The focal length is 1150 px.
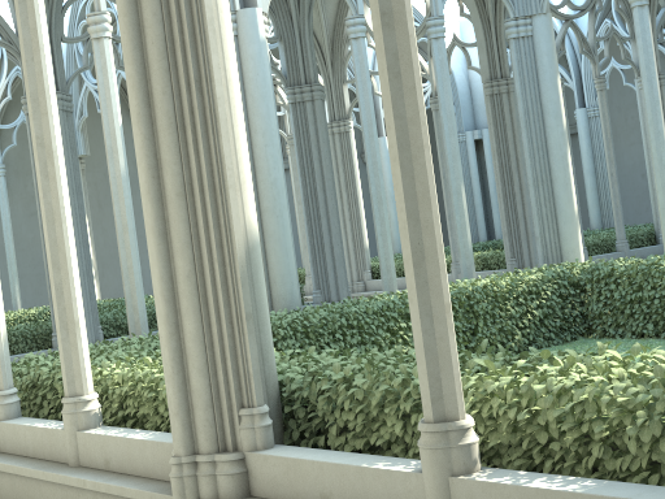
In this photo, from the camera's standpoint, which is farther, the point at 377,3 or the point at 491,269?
the point at 491,269

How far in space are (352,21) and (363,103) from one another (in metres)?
0.93

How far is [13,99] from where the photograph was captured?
28.8m

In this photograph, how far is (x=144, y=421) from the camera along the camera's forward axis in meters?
7.59

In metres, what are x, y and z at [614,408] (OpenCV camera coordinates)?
(1.11, 0.63, 4.68)

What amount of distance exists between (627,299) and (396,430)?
26.2 ft

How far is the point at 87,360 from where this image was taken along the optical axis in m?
7.45

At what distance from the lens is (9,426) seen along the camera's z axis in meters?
8.13

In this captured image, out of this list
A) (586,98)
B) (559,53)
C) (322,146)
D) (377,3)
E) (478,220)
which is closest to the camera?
(377,3)

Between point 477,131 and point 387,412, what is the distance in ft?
91.1

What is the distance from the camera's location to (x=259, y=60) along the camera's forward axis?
11848 mm

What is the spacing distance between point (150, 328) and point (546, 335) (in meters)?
6.27

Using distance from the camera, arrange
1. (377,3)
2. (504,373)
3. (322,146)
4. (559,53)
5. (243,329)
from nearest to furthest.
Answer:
(377,3) < (504,373) < (243,329) < (322,146) < (559,53)

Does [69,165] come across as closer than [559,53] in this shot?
Yes

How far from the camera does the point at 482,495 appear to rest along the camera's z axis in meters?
4.63

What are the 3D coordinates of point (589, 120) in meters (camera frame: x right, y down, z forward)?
(6.56, -3.33, 30.34)

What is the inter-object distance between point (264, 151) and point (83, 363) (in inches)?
193

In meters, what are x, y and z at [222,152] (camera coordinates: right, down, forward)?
(-0.56, -0.50, 5.87)

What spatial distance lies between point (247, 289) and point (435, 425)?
1.50 meters

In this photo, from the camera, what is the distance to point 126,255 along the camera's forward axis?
36.2ft

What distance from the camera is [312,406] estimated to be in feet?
20.6

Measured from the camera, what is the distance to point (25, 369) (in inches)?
347

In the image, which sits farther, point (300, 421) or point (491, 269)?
point (491, 269)
